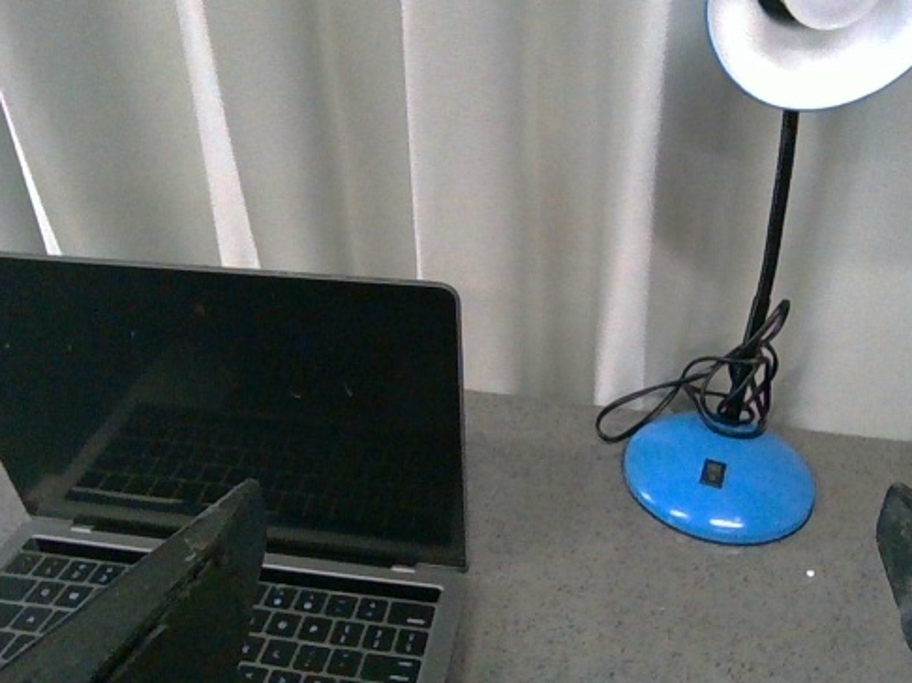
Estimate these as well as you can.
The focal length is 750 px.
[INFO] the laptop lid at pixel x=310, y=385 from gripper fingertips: 0.319 meters
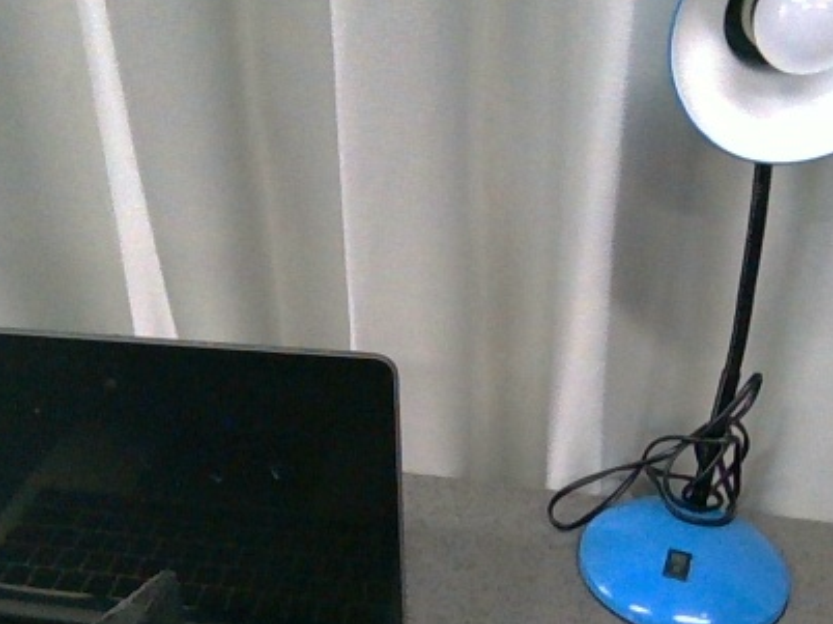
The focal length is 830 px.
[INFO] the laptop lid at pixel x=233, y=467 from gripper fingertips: 0.319 meters
